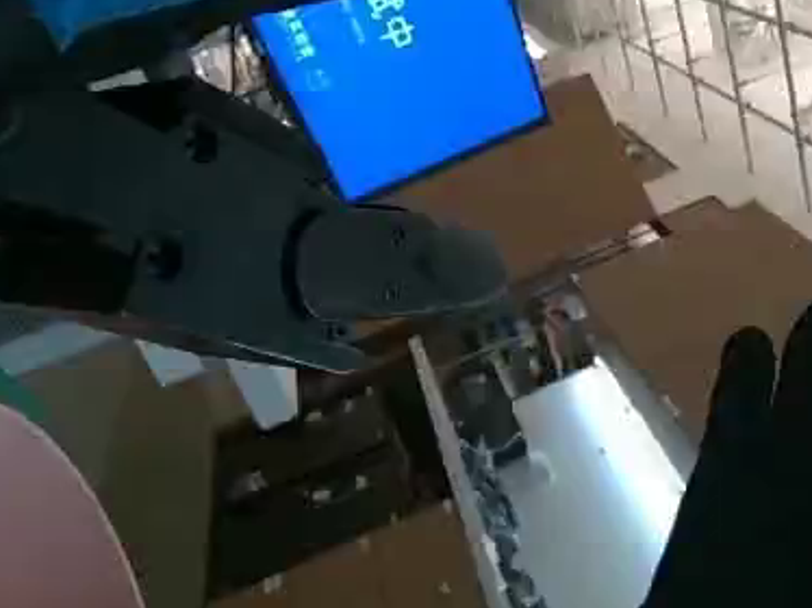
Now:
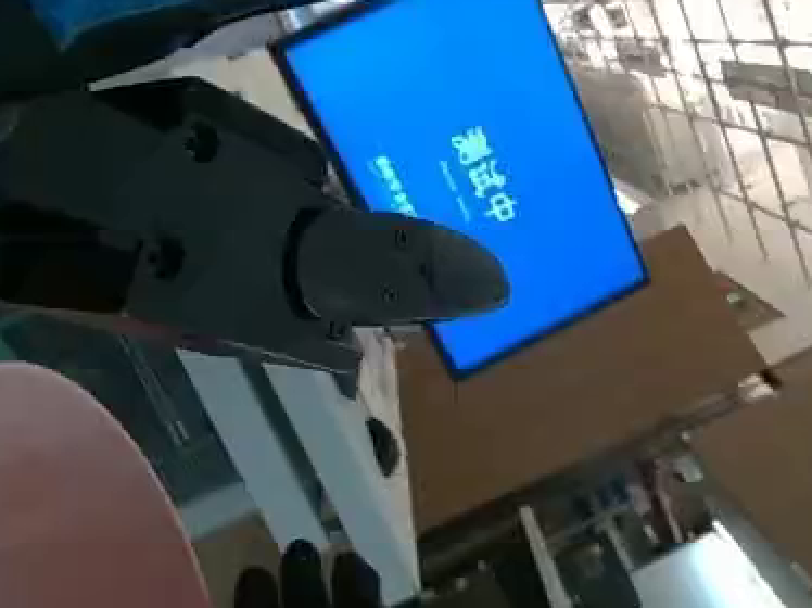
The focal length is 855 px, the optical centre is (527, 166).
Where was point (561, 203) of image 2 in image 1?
[463, 32]
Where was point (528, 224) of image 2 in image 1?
[429, 56]
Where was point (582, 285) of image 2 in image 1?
[481, 120]
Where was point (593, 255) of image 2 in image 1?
[495, 96]
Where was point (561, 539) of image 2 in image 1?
[448, 368]
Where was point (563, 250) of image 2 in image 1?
[462, 83]
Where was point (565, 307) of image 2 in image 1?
[461, 142]
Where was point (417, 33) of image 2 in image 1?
out of view
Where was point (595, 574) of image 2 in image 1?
[480, 401]
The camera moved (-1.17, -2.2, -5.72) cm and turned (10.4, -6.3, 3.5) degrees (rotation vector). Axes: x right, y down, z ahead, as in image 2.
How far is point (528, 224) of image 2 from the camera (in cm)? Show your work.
Match in image 1: (429, 56)
Lens distortion: small
Without the rotation = (429, 56) rotated by (-10.4, 6.3, -3.5) degrees = (522, 215)
Shift in y = 215 − 224 = -9 px, too small to triangulate
Estimated depth ≈ 124.8 cm
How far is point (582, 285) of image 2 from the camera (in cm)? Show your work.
Match in image 1: (481, 120)
Lens distortion: small
Without the rotation = (481, 120) rotated by (-10.4, 6.3, -3.5) degrees = (577, 276)
Shift in y = 276 − 285 = -9 px, too small to triangulate
Estimated depth ≈ 128.5 cm
